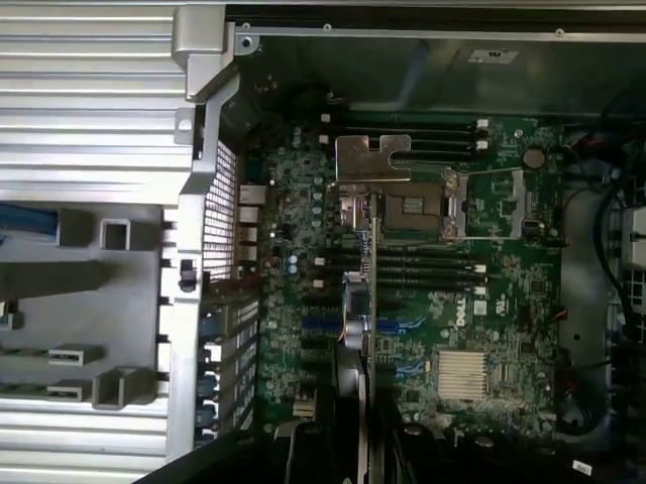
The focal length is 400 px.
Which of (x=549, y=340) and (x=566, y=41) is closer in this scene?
(x=566, y=41)

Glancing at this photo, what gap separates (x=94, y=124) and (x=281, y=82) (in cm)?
22.8

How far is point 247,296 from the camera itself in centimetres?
33.4

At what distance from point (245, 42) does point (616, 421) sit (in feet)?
1.310

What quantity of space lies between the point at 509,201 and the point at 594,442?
0.237m

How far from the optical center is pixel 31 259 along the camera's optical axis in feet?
1.336

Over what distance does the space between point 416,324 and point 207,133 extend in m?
0.251

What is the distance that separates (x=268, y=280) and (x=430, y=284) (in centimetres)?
15.4

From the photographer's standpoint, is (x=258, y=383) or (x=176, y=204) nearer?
(x=258, y=383)

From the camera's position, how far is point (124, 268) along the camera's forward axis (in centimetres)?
40.5

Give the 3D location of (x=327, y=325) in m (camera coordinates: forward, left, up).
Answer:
(0.380, -0.005, -0.075)

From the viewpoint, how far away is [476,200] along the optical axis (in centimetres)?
37.9

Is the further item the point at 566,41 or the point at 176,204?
the point at 176,204

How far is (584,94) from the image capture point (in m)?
0.322

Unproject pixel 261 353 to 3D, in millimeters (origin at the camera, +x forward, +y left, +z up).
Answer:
(383, 58, -103)

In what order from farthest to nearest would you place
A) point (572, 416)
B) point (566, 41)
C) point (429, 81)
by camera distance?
1. point (572, 416)
2. point (429, 81)
3. point (566, 41)

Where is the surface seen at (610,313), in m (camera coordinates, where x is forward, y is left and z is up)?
(0.367, -0.269, -0.062)

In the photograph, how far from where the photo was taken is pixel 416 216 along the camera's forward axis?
1.244 feet

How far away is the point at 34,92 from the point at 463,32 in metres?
0.436

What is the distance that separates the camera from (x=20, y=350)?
0.399 meters

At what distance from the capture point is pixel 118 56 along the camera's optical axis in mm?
418

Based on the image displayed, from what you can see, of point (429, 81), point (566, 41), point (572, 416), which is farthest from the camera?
point (572, 416)

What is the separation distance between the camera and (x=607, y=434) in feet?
1.187
